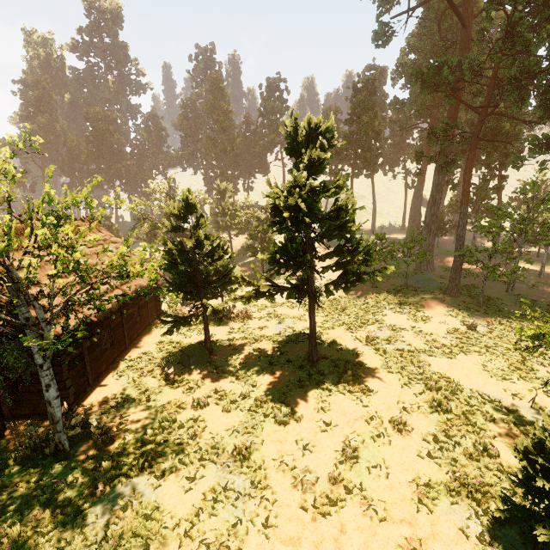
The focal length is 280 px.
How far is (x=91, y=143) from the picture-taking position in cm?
5894

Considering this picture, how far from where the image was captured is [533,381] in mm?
12008

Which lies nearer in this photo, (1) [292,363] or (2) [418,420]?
(2) [418,420]

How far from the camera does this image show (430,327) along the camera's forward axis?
17.5 metres

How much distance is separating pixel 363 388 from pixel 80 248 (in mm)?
17406

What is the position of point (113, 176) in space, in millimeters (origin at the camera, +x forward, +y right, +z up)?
(60625, -35712, 21692)

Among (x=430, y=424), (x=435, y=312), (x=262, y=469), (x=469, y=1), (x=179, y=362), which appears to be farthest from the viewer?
(x=469, y=1)

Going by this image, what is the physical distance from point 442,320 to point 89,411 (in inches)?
812

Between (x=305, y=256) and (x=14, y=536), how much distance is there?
11.4m

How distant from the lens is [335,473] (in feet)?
27.2

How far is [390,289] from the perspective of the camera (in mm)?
26000

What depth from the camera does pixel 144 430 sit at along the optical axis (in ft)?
34.9

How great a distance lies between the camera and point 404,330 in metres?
17.0

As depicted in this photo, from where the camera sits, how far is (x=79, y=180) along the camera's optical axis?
61156 mm

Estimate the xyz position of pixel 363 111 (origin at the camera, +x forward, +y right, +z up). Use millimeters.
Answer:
(40500, 12973, 24110)

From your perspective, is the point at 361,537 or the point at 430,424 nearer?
the point at 361,537

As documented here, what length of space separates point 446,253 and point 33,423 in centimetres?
4370

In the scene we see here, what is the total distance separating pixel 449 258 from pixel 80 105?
301ft

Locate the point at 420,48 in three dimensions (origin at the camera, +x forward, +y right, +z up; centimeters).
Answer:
(3697, 1958, 3044)

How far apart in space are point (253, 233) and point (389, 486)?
30.5 metres

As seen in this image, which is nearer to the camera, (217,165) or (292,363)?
(292,363)

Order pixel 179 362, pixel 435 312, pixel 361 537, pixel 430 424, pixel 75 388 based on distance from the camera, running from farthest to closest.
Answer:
pixel 435 312, pixel 179 362, pixel 75 388, pixel 430 424, pixel 361 537

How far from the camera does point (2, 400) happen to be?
36.2 feet
